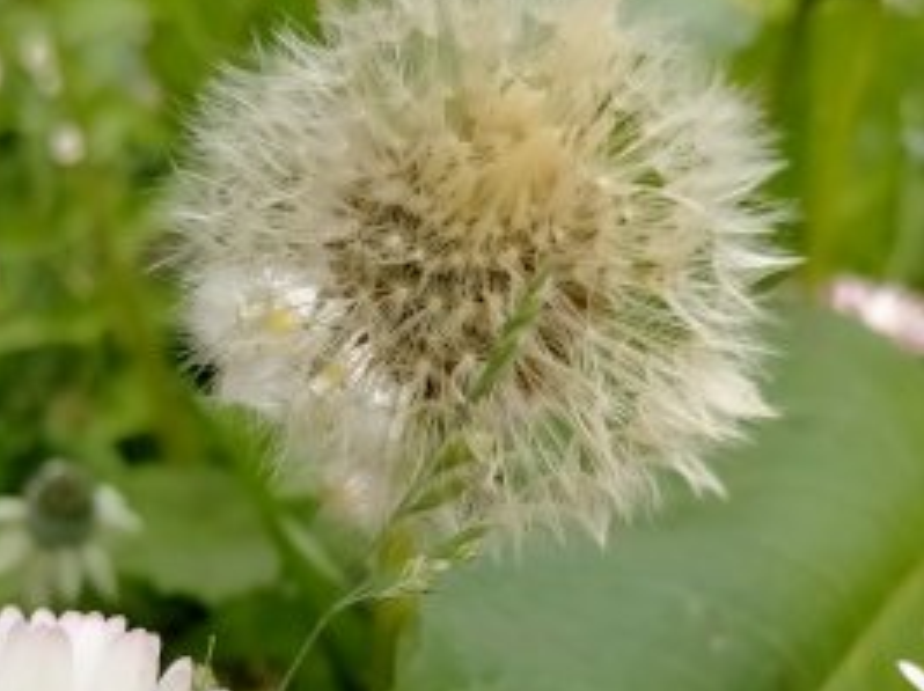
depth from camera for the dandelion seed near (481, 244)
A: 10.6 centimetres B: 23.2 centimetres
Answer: B
